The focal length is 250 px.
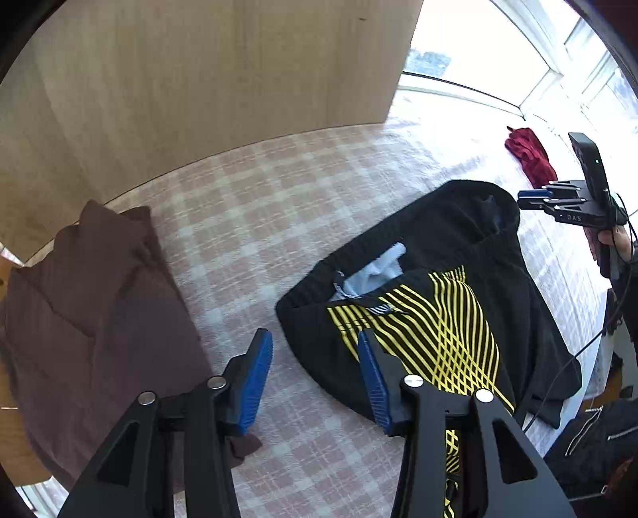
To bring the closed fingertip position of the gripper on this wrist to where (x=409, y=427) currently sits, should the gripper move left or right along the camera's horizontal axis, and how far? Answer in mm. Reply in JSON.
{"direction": "right", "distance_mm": 28}

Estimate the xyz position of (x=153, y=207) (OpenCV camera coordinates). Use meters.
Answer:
(-0.138, -0.053, 0.175)

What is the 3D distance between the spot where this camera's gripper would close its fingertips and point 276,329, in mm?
43

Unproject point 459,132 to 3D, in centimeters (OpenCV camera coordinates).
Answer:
(23.6, -22.0, 29.9)

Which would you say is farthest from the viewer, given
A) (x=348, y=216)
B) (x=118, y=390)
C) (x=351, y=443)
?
(x=348, y=216)

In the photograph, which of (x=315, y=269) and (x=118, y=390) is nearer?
(x=118, y=390)

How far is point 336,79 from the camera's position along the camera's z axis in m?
0.193

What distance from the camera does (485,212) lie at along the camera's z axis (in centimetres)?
23.0

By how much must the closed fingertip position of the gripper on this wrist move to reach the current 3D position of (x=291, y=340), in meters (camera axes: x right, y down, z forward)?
(-0.014, 0.013, 0.029)

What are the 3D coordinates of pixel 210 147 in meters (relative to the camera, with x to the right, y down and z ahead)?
(-0.098, -0.117, 0.200)

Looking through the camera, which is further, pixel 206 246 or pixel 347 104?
pixel 347 104

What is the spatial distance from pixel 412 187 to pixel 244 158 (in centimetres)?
16.8

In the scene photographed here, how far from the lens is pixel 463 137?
0.296 meters

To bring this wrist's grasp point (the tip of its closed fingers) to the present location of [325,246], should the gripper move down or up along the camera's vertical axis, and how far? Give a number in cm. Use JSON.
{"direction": "up", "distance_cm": 5.3}

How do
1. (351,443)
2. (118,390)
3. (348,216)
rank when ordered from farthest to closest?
(348,216) → (351,443) → (118,390)

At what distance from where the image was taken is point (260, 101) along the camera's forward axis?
0.610 ft

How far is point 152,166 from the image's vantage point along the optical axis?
0.593 ft

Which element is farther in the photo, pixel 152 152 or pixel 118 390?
pixel 152 152

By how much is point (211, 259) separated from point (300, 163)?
11.8 centimetres

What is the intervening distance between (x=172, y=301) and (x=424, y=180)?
0.262m

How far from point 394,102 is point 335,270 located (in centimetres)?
28.5

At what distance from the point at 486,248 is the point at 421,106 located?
0.252 metres

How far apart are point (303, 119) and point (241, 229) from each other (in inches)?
5.53

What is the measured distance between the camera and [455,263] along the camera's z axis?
7.93 inches

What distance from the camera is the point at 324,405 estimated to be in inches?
6.04

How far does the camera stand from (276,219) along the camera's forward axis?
190 millimetres

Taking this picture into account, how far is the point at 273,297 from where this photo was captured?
0.563ft
